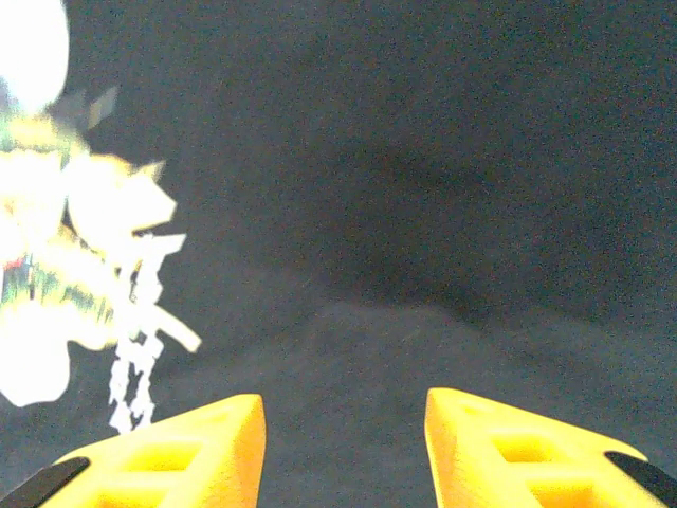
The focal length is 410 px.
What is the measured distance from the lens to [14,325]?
155 millimetres

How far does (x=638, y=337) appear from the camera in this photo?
0.126m

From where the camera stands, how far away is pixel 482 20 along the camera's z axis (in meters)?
0.113

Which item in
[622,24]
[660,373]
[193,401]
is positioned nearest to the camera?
[622,24]

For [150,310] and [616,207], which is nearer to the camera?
[616,207]

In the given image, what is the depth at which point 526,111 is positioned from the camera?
11.7 centimetres

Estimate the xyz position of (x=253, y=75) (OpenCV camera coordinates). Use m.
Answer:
(-0.026, -0.054, 0.125)

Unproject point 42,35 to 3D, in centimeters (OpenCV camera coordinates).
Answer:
(-9.3, -6.8, 12.8)

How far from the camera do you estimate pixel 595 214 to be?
0.392ft

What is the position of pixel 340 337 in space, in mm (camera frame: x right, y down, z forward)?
(0, 28, 139)

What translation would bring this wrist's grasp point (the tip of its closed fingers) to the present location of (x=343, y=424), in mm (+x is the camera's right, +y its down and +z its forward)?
(0, 25, 53)

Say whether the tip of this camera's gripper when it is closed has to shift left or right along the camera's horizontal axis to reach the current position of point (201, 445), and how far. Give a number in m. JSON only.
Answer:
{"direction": "left", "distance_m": 0.024}

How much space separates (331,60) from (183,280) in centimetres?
8.6

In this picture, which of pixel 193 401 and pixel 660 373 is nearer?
pixel 660 373

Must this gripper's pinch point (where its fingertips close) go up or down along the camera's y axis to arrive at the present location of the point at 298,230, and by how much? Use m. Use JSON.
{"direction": "up", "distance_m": 0.043}

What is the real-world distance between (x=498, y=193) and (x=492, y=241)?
0.048 feet

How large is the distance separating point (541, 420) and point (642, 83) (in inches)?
3.81

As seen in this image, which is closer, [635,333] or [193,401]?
[635,333]

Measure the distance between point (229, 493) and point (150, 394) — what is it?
0.101 m

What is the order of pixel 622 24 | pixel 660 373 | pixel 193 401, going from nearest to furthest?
pixel 622 24 → pixel 660 373 → pixel 193 401

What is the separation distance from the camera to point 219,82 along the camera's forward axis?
12.6 cm

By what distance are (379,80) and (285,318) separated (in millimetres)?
80

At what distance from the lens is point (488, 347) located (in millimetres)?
133

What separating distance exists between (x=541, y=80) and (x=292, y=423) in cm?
13.6

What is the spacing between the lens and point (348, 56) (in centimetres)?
12.0

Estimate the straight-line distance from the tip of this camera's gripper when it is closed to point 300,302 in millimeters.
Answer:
50

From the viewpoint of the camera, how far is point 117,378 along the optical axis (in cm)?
15.4
